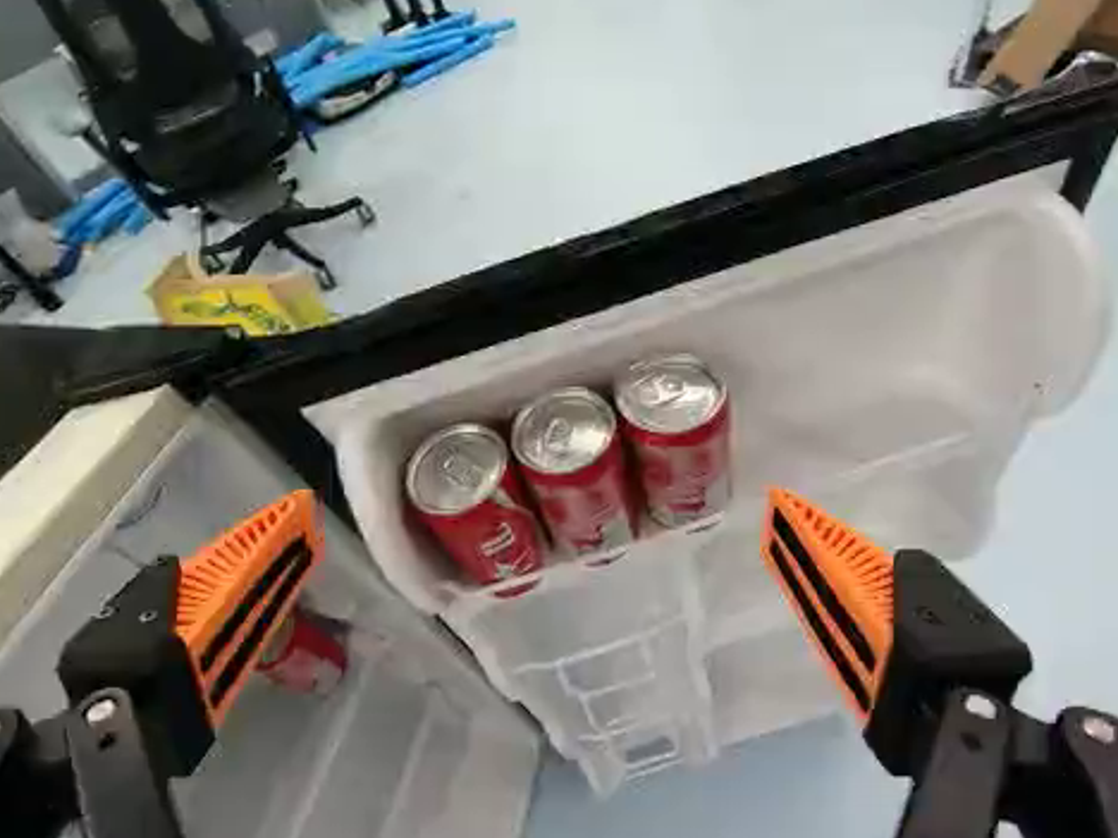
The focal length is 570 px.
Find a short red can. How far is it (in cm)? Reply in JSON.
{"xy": [467, 493], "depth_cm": 27.9}
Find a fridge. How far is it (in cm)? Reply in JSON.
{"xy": [897, 302], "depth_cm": 30.4}
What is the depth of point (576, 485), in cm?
28.2
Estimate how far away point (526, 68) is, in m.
2.836
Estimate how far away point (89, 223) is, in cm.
242.9
